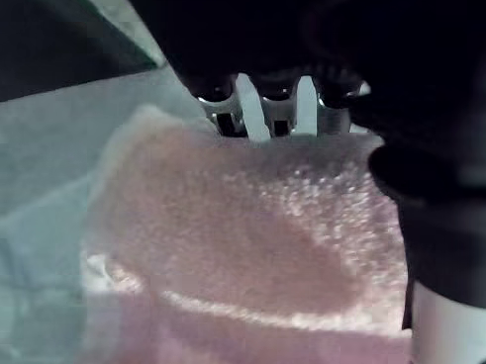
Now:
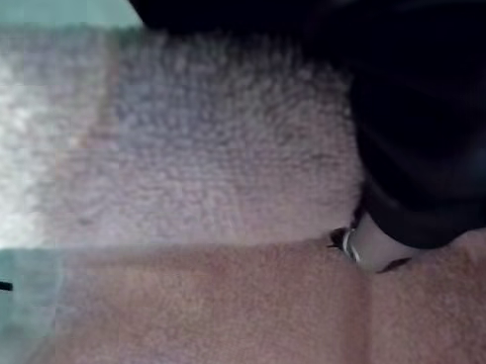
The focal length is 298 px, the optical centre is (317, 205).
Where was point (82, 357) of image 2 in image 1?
out of view
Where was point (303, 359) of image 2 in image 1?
out of view
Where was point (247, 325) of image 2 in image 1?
out of view
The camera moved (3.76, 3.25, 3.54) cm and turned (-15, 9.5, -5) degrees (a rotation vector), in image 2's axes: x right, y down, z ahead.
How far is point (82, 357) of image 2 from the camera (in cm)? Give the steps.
In image 1: out of view, so can't triangulate
Depth by eye ≈ 11.5 cm
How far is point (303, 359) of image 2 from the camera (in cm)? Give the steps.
In image 1: out of view, so can't triangulate
Depth by eye ≈ 10.8 cm
